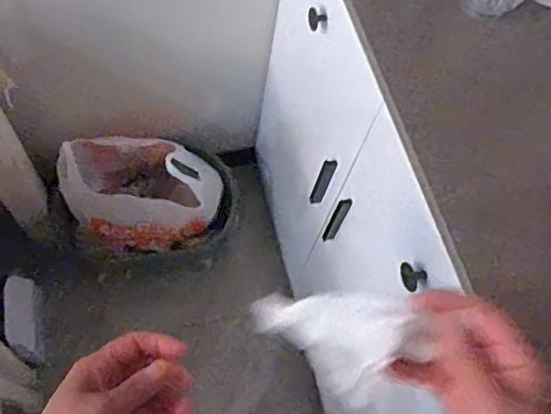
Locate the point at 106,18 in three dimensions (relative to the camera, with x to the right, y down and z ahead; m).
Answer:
(-0.393, -0.436, 1.260)

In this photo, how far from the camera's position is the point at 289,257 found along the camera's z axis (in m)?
1.38

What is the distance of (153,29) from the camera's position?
136.9cm

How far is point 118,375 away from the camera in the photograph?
43.8 cm

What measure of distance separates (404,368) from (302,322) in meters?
0.08

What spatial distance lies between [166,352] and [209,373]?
0.04m

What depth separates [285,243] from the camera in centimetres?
142.7

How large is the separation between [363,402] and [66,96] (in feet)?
3.71

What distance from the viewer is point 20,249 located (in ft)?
4.30

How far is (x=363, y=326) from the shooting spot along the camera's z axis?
402 millimetres

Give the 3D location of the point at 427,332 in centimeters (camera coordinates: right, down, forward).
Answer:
(9.1, 7.7, 38.7)

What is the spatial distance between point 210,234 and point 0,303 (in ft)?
1.73

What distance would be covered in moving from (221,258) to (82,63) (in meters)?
0.60

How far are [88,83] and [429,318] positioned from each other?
3.753 feet

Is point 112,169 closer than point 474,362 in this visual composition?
No

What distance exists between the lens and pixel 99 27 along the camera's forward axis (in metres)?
1.26

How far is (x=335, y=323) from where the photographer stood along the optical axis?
1.371 feet

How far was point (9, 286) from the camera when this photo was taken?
127.9 centimetres

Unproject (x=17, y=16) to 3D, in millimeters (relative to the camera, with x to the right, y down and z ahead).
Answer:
(-533, -391, 1095)
